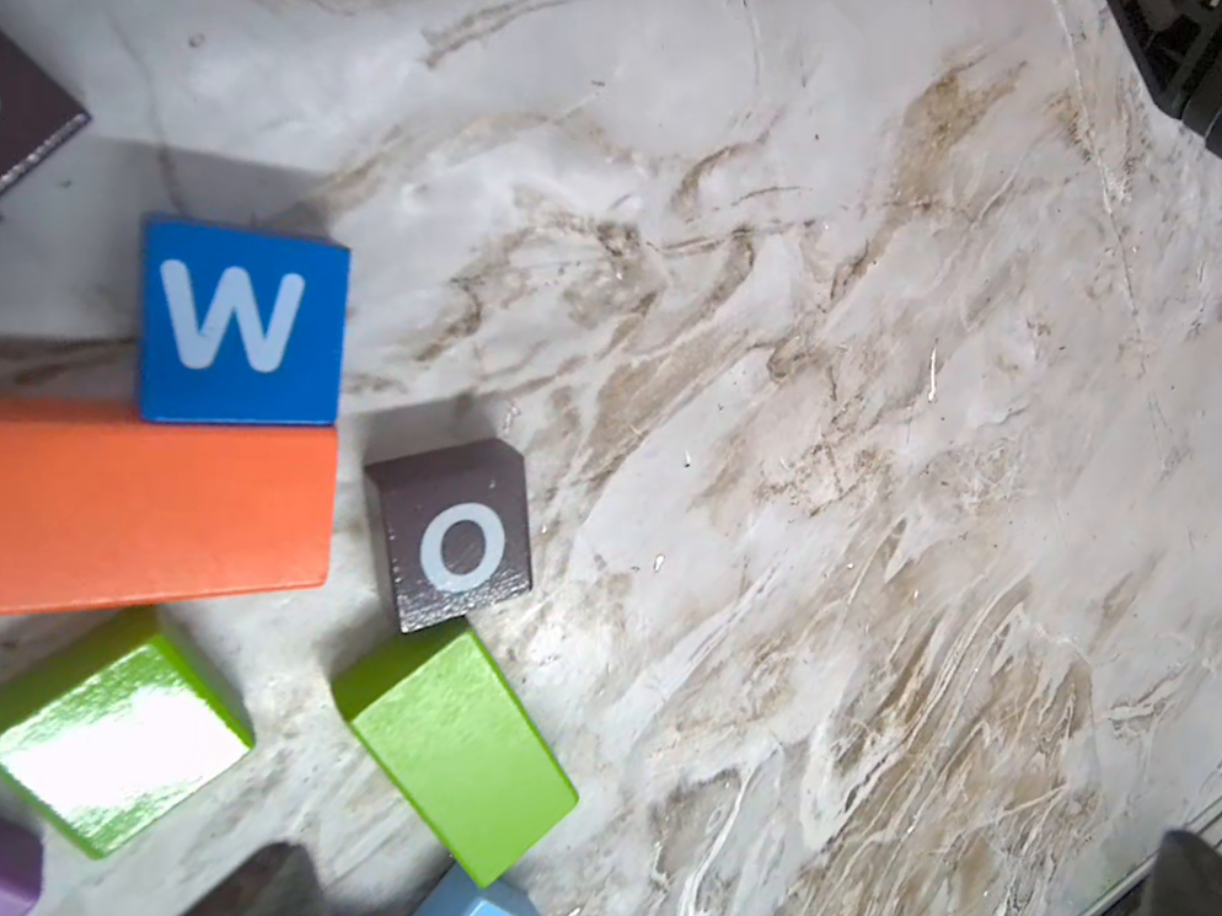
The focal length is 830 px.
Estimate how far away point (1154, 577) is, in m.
0.417
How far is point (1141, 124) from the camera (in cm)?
30.8
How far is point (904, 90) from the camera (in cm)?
23.2
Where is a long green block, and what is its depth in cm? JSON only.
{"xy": [113, 728], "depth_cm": 13.9}
